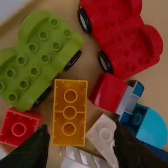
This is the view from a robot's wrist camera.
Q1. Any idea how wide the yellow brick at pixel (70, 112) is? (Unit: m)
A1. Around 0.032 meters, I'd say.

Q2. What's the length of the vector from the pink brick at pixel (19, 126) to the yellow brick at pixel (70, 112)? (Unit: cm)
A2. Somewhere around 5.3 centimeters.

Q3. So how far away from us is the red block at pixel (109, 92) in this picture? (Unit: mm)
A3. Somewhere near 141 millimeters.

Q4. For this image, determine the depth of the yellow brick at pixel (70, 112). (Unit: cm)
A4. Maybe 14.2 centimeters.

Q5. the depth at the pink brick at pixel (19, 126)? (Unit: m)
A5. 0.143 meters or so.

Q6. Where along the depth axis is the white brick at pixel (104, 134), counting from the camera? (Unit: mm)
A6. Its depth is about 146 millimeters.

